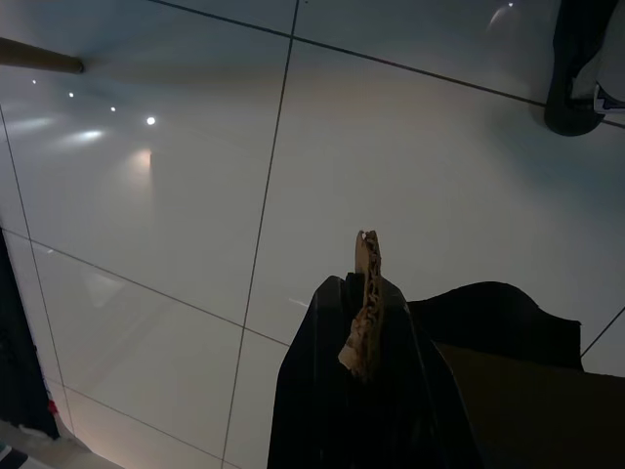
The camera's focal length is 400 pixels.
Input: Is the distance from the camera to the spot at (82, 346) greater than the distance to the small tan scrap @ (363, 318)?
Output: Yep
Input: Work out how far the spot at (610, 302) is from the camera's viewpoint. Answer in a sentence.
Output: It's about 57.5cm away.
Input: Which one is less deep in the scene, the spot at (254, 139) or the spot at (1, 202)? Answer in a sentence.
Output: I'd say the spot at (254, 139).
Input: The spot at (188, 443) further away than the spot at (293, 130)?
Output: Yep
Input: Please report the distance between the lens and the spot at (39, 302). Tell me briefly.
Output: 99.6cm from the camera.
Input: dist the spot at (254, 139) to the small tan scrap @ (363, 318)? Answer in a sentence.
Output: It's about 60.3cm.
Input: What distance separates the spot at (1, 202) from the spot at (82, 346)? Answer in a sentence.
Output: The distance is about 40.2cm.
